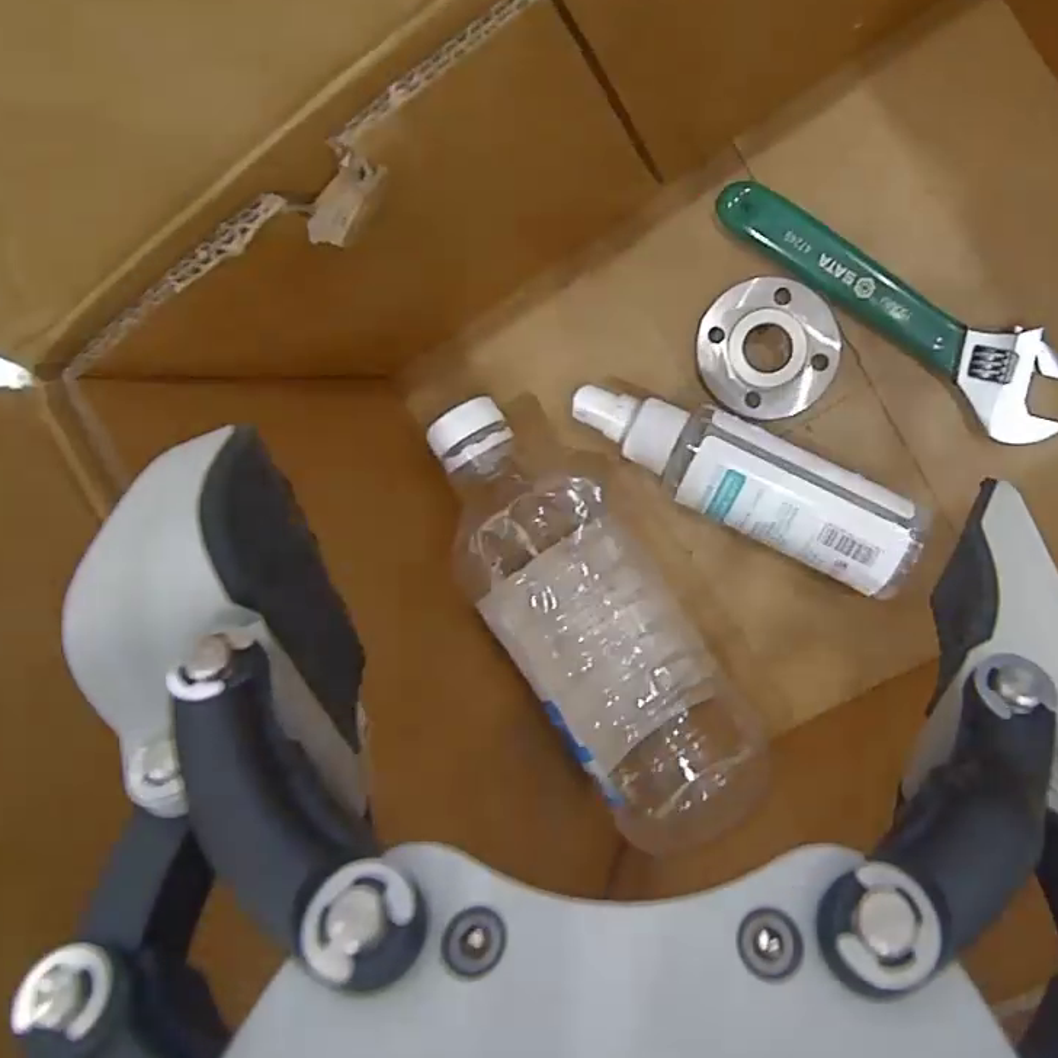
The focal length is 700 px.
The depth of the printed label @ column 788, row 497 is 25.0 centimetres.
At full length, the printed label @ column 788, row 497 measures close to 8.3 centimetres.
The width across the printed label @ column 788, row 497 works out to 3.5 centimetres.
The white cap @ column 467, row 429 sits 26.8 centimetres from the camera.
